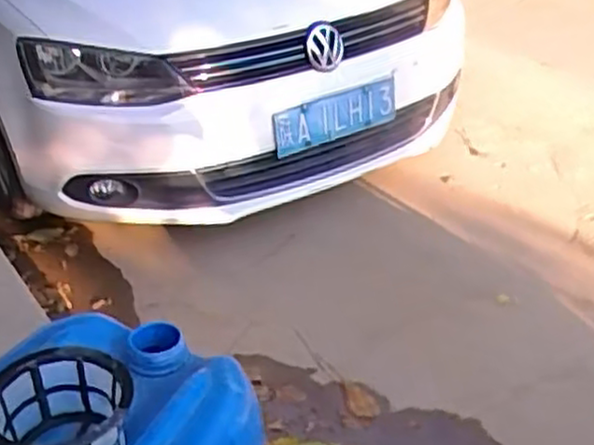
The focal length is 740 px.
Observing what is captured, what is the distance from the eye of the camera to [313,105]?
2254 mm

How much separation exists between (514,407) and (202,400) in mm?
1384

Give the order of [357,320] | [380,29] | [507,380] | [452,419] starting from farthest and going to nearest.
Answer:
[380,29]
[357,320]
[507,380]
[452,419]

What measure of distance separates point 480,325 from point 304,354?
19.62 inches

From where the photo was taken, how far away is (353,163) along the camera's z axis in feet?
8.138

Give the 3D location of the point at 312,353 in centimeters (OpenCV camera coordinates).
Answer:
(3.9, 34.1, 193.8)

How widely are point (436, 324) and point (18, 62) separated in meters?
1.405

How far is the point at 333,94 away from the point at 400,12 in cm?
41.8

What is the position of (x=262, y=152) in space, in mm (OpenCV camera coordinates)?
(-104, -208, 2229)

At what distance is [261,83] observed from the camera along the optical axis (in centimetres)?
212.2

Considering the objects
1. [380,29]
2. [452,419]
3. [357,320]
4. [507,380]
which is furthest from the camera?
[380,29]

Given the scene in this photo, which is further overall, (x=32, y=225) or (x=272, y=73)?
(x=32, y=225)

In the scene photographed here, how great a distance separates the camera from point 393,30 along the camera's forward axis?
2.459 m

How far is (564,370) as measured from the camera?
1921mm

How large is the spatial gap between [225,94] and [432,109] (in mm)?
920

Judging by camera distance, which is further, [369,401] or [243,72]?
[243,72]

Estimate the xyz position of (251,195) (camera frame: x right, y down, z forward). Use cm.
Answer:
(-14.0, -8.2, 227.4)

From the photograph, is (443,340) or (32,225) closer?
(443,340)

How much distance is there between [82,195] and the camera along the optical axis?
2124mm

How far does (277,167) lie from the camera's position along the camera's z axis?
2.307 metres

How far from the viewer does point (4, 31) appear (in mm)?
2102

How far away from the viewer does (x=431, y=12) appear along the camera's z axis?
8.848 ft

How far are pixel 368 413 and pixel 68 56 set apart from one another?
1285 mm
